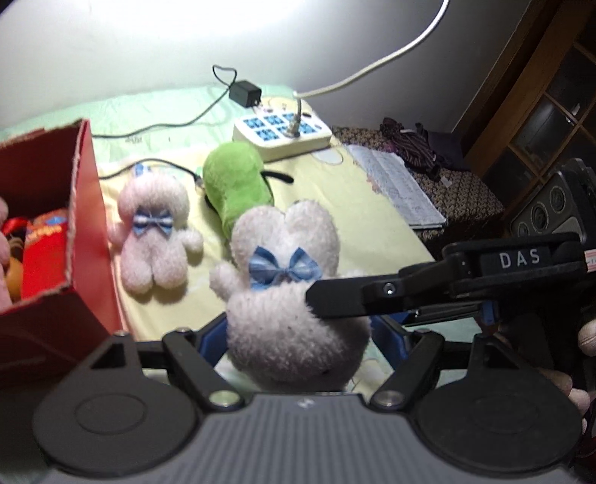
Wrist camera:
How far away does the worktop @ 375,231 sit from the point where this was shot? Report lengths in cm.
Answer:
39.4 centimeters
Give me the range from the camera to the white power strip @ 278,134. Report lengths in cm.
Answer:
42.5 centimeters
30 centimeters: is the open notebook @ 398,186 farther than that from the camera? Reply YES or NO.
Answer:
YES
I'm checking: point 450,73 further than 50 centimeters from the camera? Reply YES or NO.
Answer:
YES
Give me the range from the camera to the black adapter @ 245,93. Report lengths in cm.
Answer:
49.8 centimeters
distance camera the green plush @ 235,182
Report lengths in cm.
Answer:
28.2 centimeters
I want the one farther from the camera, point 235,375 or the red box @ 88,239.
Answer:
point 235,375
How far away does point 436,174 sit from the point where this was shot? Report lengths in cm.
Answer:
81.0 centimeters
